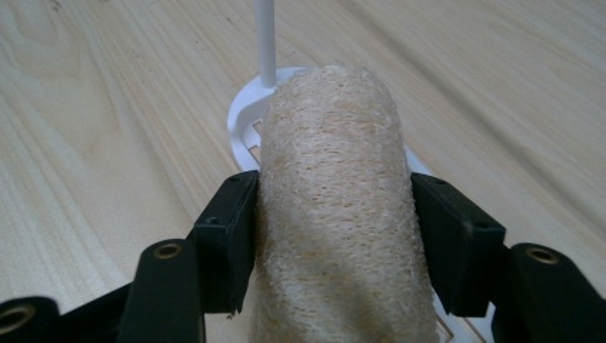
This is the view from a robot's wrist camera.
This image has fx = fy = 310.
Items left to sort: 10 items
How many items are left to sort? There are 10 items left to sort.
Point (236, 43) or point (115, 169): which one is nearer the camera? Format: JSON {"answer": "point (115, 169)"}
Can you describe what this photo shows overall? A black two-fingered gripper is positioned around a pale beige, rough-textured cylinder that looks like a loofah. Behind and beneath it is a white slatted item with a thin upright post. Everything is on a light wood-grain surface.
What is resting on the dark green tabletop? The surface is light wood-grain, not dark green.
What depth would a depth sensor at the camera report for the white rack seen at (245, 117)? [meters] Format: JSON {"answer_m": 0.153}
